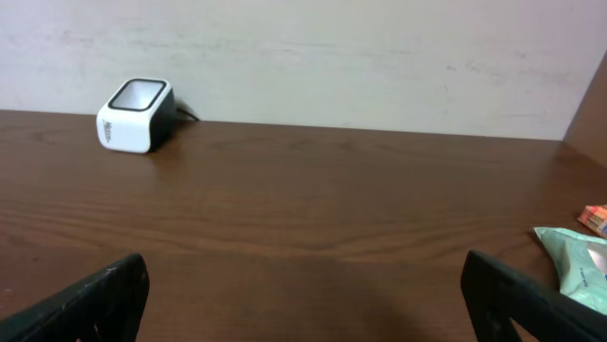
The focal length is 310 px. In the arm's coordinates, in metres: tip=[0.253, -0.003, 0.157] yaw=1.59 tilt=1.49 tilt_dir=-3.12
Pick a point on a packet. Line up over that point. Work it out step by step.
Packet: pixel (574, 266)
Where the gripper would land: below the picture
Error right in the picture ~ 0.267 m
Error up in the picture ~ 0.149 m
Picture right, in the arm's axes = (cos(yaw), sin(yaw)) = (cos(1.59), sin(1.59)) = (-0.019, 1.000)
Picture up, in the arm's axes = (-sin(yaw), cos(yaw)) = (-1.000, -0.019)
Move = error right * picture right + error up * picture up = 0.267 * (-0.019, 1.000) + 0.149 * (-1.000, -0.019) = (-0.154, 0.264) m
Target = tip + move = (0.253, -0.003) + (-0.154, 0.264) = (0.099, 0.261) m
Distance to move = sqrt((-0.154)**2 + 0.264**2) = 0.306 m
Lined up already (within 0.02 m)? 0.306 >= 0.02, so no
